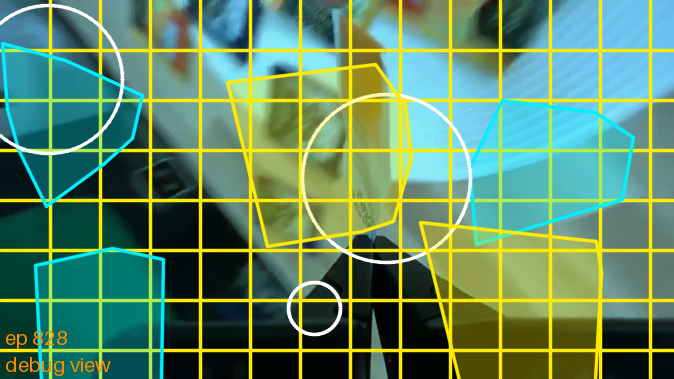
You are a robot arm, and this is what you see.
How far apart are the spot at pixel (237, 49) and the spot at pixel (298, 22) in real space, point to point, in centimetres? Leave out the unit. 6.8
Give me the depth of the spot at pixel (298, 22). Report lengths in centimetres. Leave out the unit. 22.8
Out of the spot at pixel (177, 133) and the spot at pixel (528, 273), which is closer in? spot at pixel (528, 273)
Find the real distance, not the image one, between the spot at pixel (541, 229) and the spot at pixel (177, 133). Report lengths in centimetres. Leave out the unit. 35.5
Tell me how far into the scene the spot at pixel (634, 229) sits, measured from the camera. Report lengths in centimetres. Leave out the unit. 17.3
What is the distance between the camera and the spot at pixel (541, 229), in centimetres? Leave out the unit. 20.0
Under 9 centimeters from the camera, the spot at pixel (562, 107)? No
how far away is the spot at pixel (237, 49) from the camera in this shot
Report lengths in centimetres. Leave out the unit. 27.2
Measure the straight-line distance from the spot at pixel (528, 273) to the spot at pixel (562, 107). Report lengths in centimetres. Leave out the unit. 10.8
